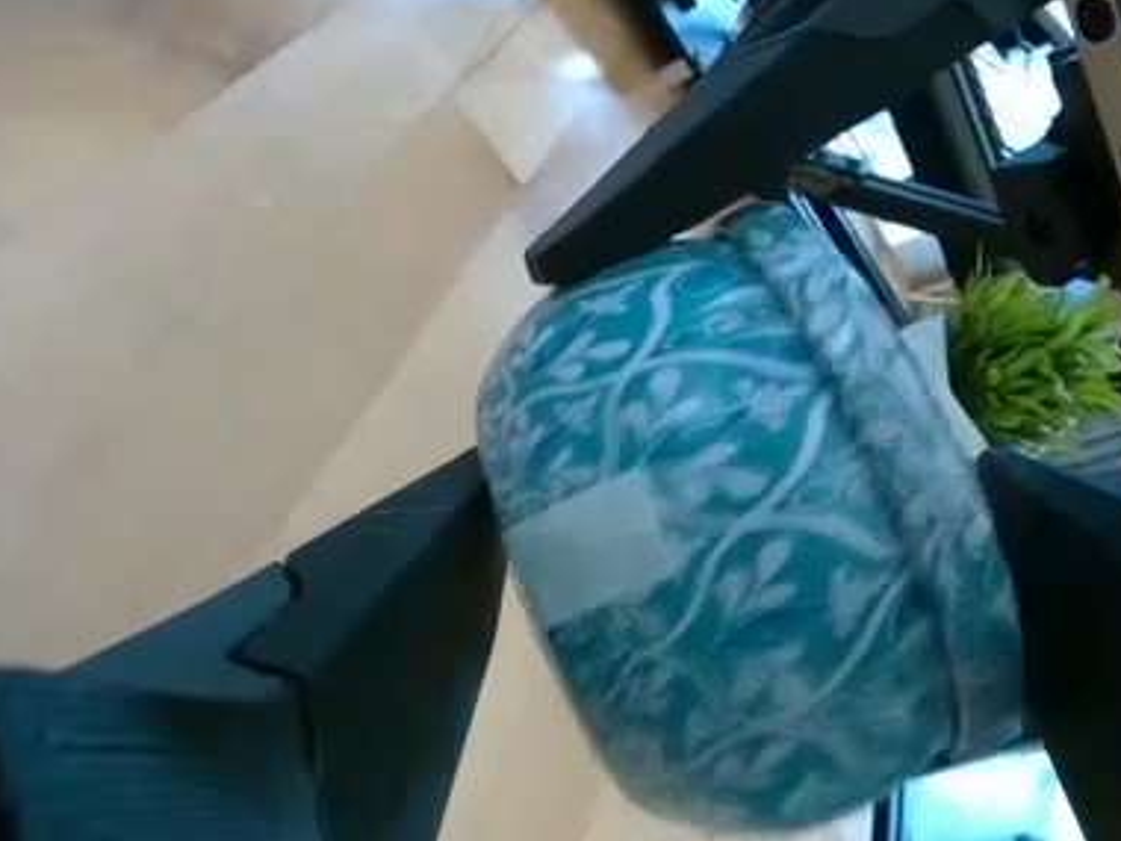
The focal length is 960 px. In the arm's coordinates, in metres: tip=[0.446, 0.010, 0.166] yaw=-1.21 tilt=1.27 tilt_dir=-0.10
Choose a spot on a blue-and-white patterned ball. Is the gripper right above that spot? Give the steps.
Blue-and-white patterned ball: pixel (738, 500)
Going straight down, the gripper lands at: (14, 724)
Error right in the image ≈ -0.022 m (measured in the arm's xy plane; from this camera angle, the point appears right of the landing spot)
Error up in the image ≈ -0.015 m (measured in the arm's xy plane; from this camera angle, the point appears above the landing spot)
Image right, in the arm's axes = (cos(yaw), sin(yaw)) = (cos(-1.21), sin(-1.21)) = (0.353, -0.936)
Image up, in the arm's axes = (-sin(yaw), cos(yaw)) = (0.936, 0.353)
Move = error right × image right + error up × image up = -0.022 × (0.353, -0.936) + (-0.015) × (0.936, 0.353) = (-0.022, 0.015) m
Goal = tip + move = (0.446, 0.010) + (-0.022, 0.015) = (0.424, 0.025) m
Distance to move = √((-0.022)² + 0.015²) = 0.027 m
Lined up (within 0.02 m)? 0.027 ≥ 0.02, so no
